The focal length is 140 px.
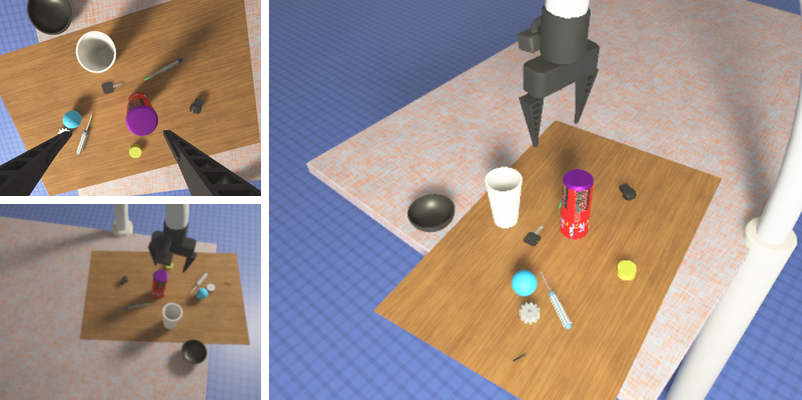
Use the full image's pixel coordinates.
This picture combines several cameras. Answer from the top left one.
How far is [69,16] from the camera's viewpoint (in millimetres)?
308

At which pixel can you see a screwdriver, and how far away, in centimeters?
[83,139], 36.4 centimeters

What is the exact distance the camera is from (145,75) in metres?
0.344

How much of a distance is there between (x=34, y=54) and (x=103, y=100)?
0.195 metres

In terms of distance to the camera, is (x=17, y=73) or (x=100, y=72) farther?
(x=17, y=73)

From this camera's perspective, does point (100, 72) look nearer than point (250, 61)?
Yes

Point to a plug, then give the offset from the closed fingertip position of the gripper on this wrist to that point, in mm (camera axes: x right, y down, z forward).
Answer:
(196, 106), offset (173, -11, 216)

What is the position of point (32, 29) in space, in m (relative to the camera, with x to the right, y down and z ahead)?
(-0.741, -0.513, 1.064)

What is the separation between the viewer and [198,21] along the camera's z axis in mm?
320

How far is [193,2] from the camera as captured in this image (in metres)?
0.312

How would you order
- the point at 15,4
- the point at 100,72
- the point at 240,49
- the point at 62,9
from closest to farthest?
the point at 100,72 → the point at 62,9 → the point at 240,49 → the point at 15,4

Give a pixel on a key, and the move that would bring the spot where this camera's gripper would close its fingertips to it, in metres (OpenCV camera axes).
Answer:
(109, 87), offset (-0.040, -0.057, 0.219)

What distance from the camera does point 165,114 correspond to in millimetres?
364

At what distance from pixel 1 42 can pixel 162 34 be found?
1332 millimetres

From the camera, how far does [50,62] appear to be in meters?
0.337

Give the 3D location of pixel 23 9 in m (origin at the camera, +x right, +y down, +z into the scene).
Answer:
(-0.786, -0.651, 1.035)

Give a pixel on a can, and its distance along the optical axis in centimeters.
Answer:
(140, 115), 22.4 centimeters

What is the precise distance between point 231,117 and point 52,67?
468mm

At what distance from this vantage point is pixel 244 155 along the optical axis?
390 mm

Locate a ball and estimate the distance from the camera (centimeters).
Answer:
[72, 119], 32.4 centimeters

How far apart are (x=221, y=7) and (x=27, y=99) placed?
0.510 metres

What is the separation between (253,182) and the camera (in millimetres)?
1348

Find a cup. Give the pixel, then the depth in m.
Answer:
(96,52), 0.314 m
